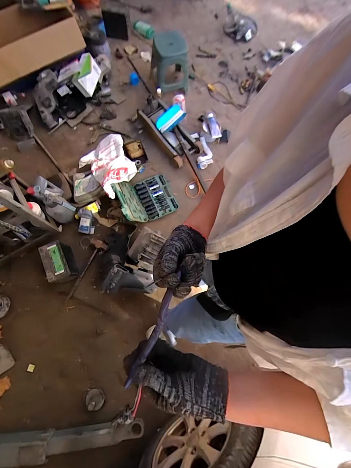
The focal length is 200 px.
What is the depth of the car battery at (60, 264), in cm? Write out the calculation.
Edges: (52, 241), (65, 282)
Real span: about 27.3 cm
Apparent span = sqrt((65 - 52)^2 + (282 - 241)^2) = 43 px
Depth = focal length * real span / apparent span = 200 * 27.3 / 43 = 127.0 cm
